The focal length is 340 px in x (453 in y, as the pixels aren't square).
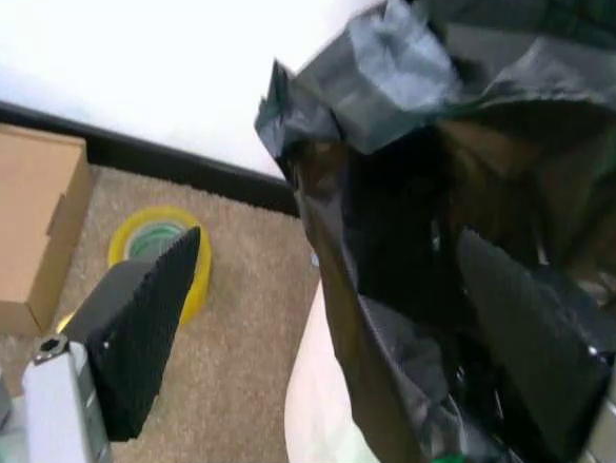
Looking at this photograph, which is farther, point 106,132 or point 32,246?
point 106,132

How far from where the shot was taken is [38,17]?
393 millimetres

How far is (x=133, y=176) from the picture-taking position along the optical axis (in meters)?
0.521

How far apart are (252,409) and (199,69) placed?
32.4cm

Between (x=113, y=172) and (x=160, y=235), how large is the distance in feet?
0.442

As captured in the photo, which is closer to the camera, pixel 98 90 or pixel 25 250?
pixel 25 250

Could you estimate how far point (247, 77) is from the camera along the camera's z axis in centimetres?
44.2

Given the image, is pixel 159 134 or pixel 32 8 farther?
pixel 159 134

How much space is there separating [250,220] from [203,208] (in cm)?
7.3

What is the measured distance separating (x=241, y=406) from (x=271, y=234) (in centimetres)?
20.8

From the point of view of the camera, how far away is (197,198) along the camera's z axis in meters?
0.535

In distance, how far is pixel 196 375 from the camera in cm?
40.4

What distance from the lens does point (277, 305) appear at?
48.1cm

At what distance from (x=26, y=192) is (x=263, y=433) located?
0.353m

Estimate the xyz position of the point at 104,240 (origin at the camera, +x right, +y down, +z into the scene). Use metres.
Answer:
(-0.276, 0.010, 0.457)

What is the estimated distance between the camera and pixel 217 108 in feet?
1.540

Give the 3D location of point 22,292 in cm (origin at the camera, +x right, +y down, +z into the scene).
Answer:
(-29.4, 4.7, 34.1)

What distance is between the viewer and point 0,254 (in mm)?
352

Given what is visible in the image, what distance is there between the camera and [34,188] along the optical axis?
400mm

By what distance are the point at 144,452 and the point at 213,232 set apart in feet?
0.786

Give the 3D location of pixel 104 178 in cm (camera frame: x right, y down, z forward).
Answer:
(-30.5, -5.9, 50.5)
